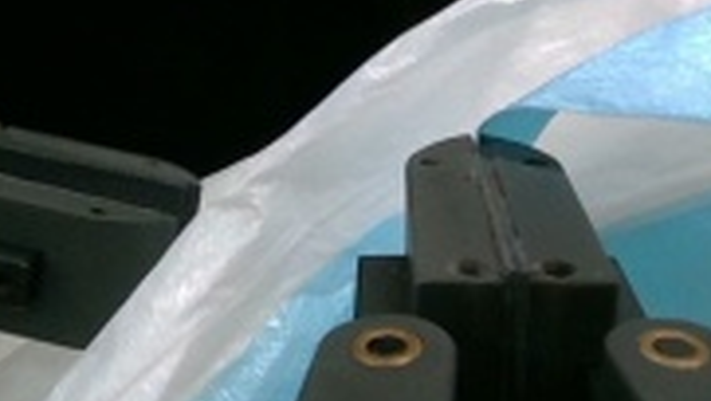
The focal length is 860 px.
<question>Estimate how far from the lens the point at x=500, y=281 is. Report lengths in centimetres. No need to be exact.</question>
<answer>Estimated at 8cm.</answer>
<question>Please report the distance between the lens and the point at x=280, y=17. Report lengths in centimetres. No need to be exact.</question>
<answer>Its depth is about 147cm.</answer>
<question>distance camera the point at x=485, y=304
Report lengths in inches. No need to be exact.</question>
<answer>I'd estimate 3in.</answer>
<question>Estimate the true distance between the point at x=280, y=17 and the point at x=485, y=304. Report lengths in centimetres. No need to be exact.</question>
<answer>Close to 144cm.</answer>
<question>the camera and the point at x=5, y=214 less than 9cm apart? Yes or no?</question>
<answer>no</answer>
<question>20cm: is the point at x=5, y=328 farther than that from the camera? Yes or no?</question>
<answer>no</answer>
